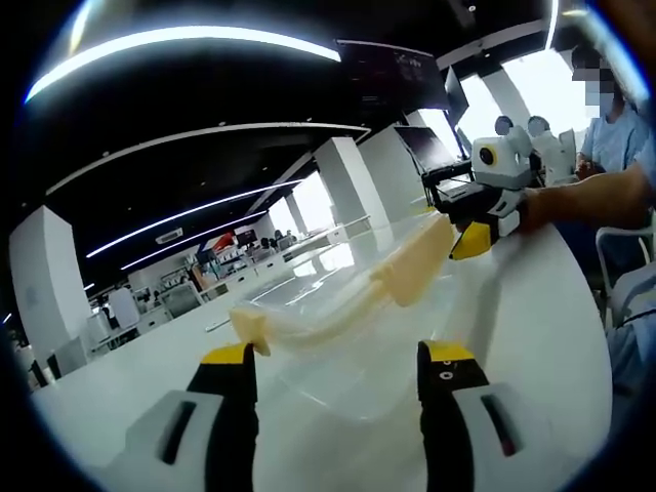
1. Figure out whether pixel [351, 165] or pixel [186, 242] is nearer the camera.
Pixel [351, 165]
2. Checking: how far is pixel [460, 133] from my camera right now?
~4.2 feet
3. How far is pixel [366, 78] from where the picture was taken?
~2.2 feet
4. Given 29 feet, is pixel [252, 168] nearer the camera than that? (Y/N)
Y
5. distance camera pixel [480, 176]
~0.7 feet
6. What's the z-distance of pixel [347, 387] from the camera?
~0.4 feet
